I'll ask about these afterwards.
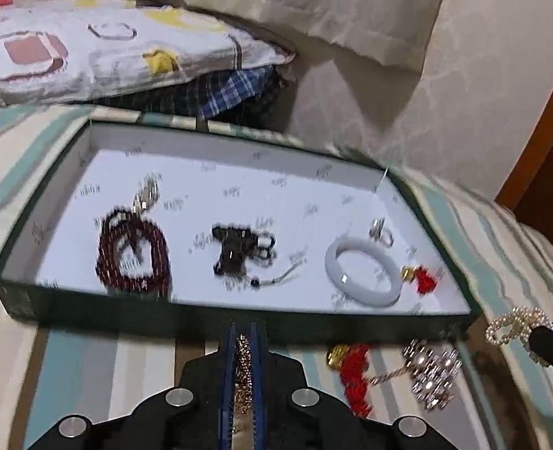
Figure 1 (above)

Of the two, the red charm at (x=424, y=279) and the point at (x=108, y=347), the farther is the red charm at (x=424, y=279).
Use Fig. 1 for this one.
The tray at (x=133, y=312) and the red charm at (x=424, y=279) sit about 24.0 cm from each other.
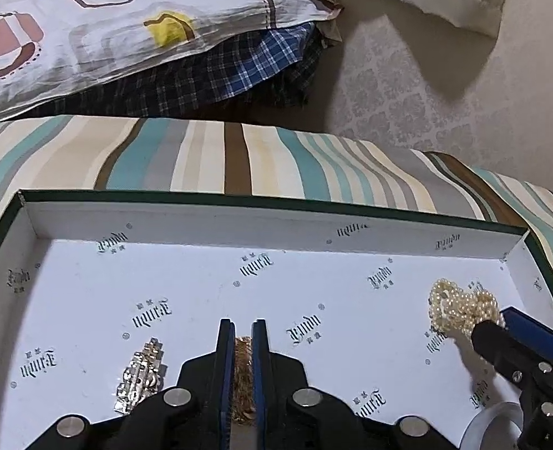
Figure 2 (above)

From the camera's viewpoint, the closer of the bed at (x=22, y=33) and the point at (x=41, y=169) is the point at (x=41, y=169).
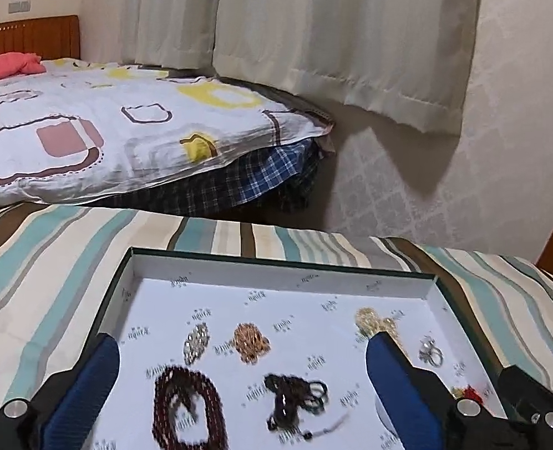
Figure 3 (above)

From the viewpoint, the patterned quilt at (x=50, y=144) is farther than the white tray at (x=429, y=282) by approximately 17.8 cm.
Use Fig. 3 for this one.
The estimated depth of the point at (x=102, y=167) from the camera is 55.9 cm.
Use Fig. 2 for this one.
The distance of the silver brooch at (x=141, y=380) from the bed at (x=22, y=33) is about 53.2 cm.
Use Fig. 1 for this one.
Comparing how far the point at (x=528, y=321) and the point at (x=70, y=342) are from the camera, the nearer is the point at (x=70, y=342).
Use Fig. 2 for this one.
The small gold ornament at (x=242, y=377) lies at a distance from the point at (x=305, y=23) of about 73.7 cm.
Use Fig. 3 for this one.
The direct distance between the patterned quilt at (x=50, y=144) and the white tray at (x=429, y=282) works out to 66.4 cm.
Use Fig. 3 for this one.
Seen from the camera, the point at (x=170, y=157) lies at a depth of 66.2 cm.
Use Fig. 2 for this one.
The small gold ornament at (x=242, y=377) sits 13.1 cm from the camera.
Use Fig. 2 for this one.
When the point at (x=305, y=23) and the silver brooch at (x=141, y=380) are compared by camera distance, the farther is the point at (x=305, y=23).
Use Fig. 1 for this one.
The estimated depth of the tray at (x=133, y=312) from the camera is 15.8 cm.
